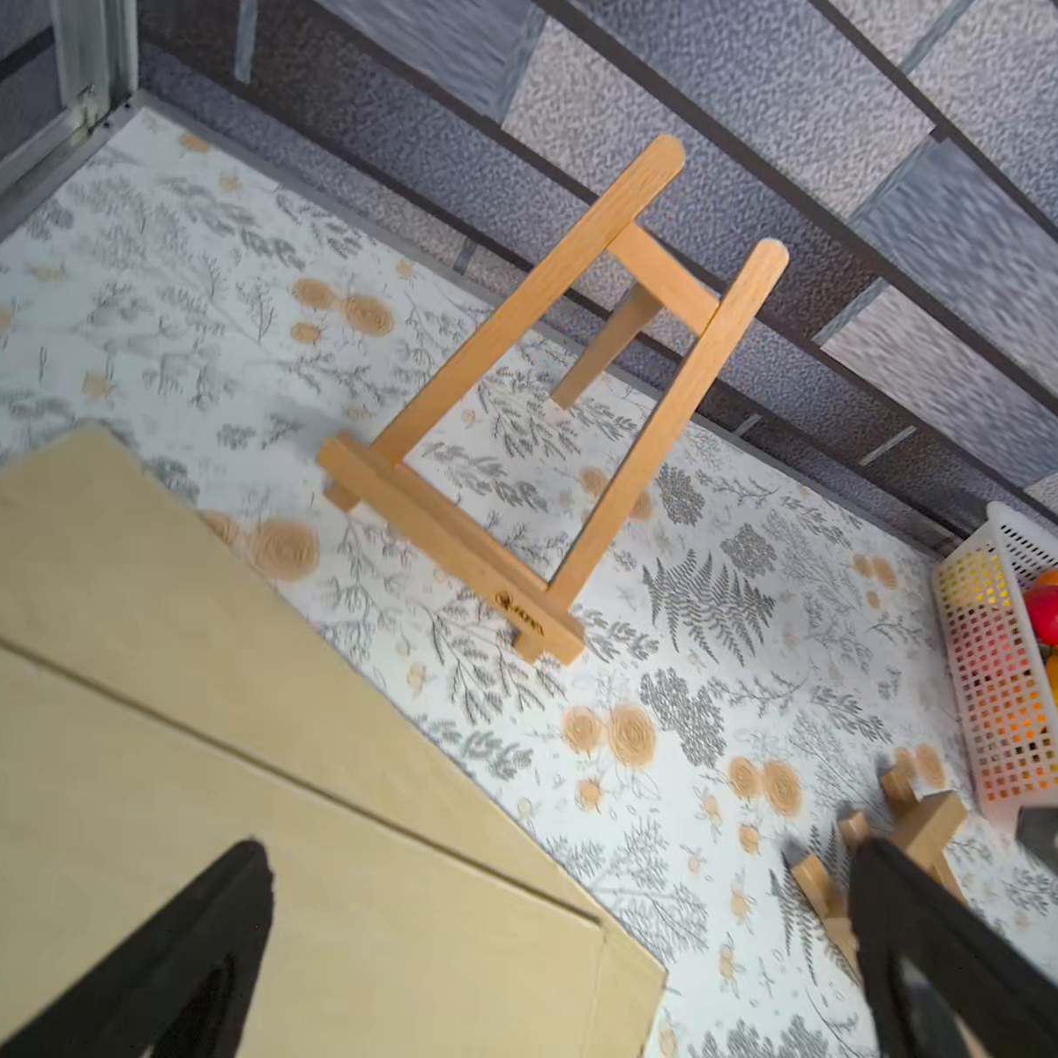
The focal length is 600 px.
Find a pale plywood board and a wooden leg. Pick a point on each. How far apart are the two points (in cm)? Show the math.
Pale plywood board: at (66, 556), depth: about 29.3 cm
Wooden leg: at (643, 182), depth: about 29.1 cm
Difference across the image: about 33.2 cm
Depth difference = 29.3 - 29.1 = 0.2 cm
Straight-line distance = sqrt(difference across the image^2 + depth difference^2) = sqrt(33.2^2 + 0.2^2) = 33.2 cm
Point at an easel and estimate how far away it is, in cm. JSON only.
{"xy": [372, 475], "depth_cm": 34.6}
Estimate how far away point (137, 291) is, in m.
0.377
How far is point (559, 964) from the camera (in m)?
0.326
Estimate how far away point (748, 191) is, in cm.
48.9
